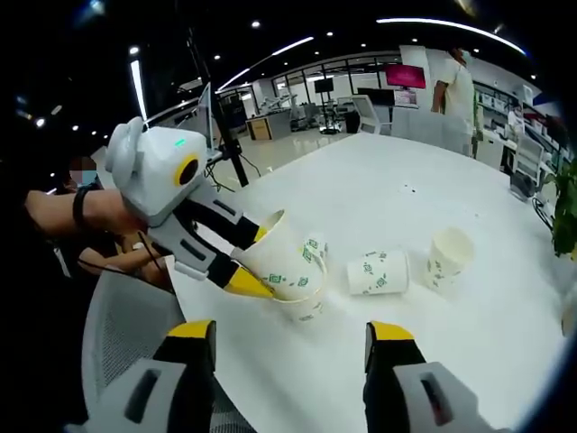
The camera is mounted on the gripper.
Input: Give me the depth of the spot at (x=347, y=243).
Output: Approximately 35.0 cm.
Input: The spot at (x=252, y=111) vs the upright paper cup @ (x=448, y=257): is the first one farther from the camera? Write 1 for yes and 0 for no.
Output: 1
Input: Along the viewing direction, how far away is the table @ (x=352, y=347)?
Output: The camera is 20.3 cm from the table @ (x=352, y=347).
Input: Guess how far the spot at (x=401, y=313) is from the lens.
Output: About 21.8 cm from the camera.
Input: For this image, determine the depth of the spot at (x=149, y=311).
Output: It's about 24.7 cm away.
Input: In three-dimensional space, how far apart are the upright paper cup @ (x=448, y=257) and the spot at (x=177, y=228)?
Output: Around 30.8 cm.
